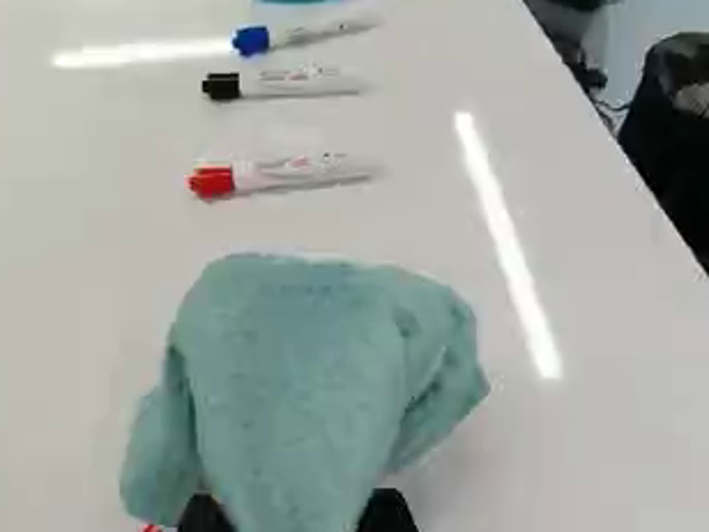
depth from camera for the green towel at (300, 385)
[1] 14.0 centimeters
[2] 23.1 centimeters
1
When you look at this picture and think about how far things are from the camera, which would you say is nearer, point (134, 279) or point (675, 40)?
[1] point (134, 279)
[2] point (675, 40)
1
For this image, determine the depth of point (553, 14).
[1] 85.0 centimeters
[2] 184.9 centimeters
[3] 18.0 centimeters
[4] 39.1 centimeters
2
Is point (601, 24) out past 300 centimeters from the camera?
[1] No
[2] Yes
1
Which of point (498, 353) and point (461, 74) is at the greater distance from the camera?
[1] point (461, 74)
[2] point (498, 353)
1
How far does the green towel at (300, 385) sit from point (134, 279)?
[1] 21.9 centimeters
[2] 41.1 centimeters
1
